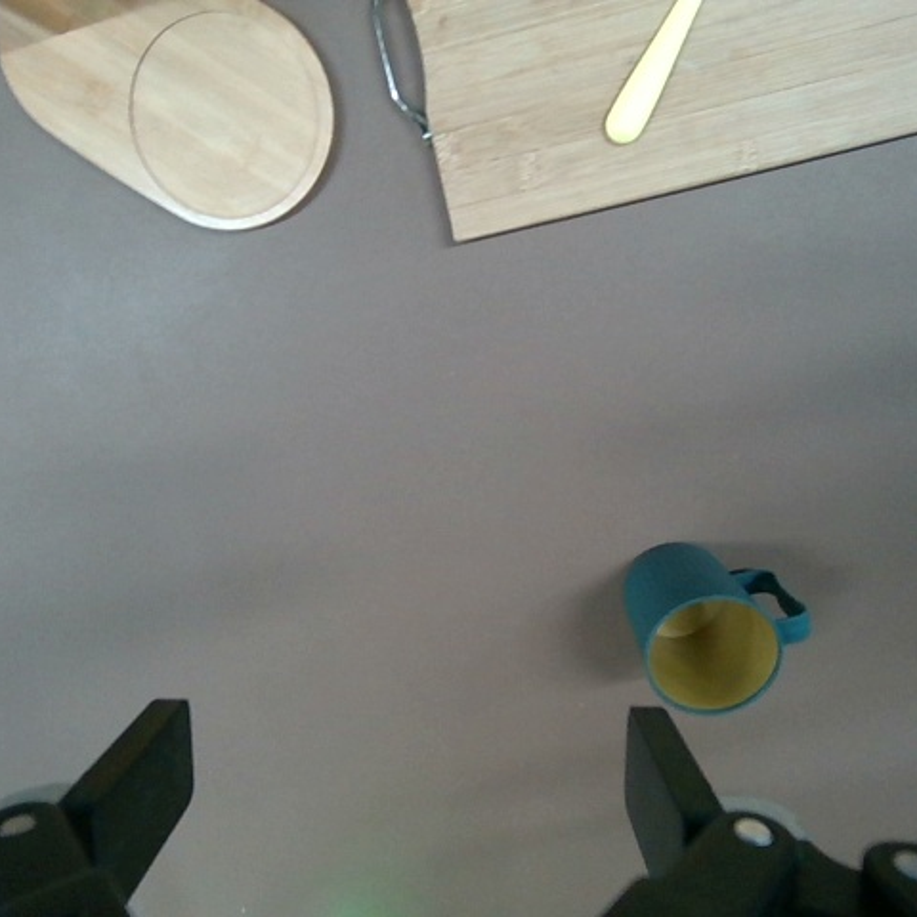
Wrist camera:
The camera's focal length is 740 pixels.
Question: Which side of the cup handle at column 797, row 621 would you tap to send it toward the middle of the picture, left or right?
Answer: right

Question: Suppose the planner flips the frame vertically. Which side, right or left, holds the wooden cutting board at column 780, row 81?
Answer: right

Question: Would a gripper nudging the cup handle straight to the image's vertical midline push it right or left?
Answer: left

